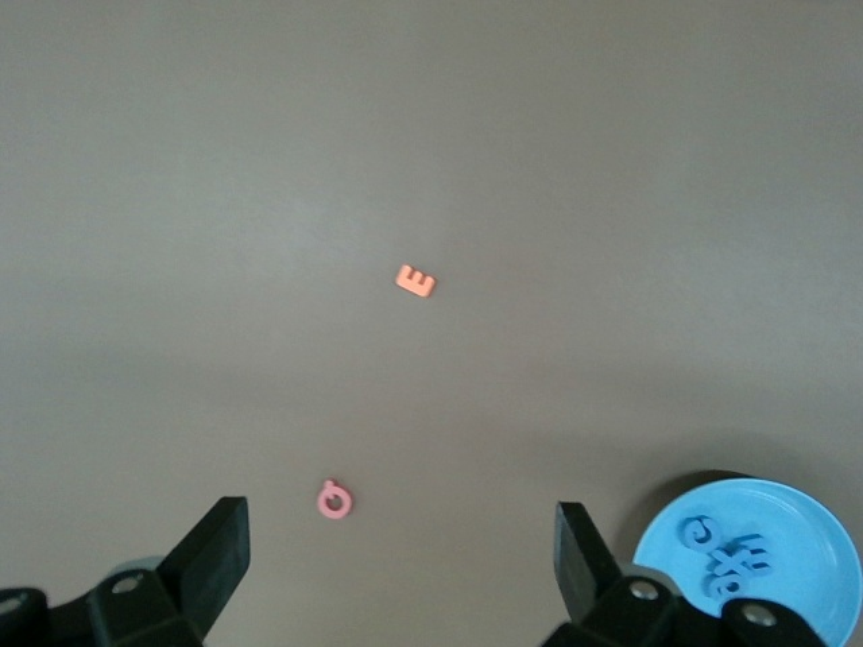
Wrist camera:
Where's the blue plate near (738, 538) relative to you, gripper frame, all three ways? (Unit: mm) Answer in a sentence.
The TCP reaches the blue plate near (738, 538) after a tool-frame translation of 290 mm to the right, 159 mm down and 303 mm forward.
